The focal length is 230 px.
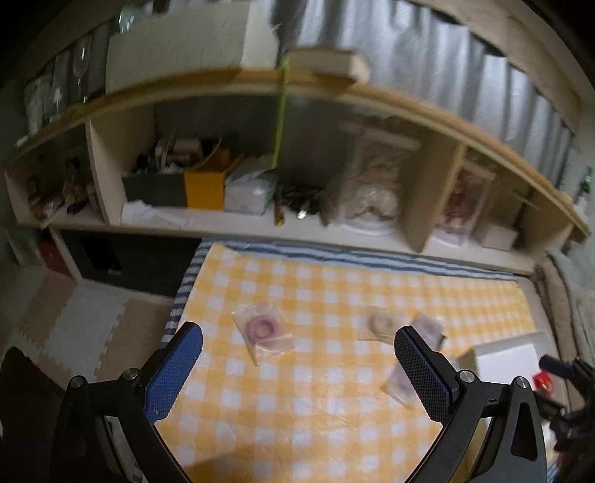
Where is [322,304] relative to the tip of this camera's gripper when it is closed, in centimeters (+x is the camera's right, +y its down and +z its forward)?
(4.7, 4.2, 22.8)

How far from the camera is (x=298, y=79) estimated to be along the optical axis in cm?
27.3

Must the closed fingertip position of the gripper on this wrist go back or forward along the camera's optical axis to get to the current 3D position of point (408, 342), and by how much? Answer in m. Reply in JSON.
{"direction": "back", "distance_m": 0.043}

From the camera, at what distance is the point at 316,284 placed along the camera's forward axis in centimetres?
38.7

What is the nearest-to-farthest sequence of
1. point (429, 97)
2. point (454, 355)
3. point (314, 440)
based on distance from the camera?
point (314, 440) → point (454, 355) → point (429, 97)

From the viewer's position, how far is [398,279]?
0.412 metres

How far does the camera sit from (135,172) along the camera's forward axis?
47.7 cm

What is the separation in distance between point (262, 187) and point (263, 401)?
419 mm

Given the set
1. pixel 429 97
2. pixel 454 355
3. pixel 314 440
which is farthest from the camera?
pixel 429 97

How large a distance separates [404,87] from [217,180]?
51.9 cm

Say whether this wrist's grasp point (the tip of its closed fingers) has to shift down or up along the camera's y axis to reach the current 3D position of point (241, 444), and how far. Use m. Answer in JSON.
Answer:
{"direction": "down", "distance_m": 0.169}

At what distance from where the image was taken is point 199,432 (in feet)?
0.623

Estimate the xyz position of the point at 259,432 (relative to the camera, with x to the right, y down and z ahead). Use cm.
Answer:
(-3.6, 19.4, 20.4)

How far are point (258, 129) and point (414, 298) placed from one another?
1.825 ft

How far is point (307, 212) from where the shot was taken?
21.11 inches

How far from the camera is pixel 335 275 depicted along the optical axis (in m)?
0.408

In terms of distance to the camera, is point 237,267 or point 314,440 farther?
point 237,267

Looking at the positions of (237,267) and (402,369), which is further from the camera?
(237,267)

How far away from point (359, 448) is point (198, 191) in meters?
0.567

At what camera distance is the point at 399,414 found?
0.227 metres

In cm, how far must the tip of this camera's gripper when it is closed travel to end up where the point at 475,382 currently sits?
10.0

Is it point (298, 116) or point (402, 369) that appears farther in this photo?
point (298, 116)

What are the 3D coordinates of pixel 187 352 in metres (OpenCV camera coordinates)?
(-0.043, 0.040, 0.085)

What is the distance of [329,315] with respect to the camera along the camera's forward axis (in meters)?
0.344

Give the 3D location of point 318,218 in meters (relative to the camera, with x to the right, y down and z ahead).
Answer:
(0.060, -0.081, 0.532)

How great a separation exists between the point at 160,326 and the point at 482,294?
879mm

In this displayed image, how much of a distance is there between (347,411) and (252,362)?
13.2 cm
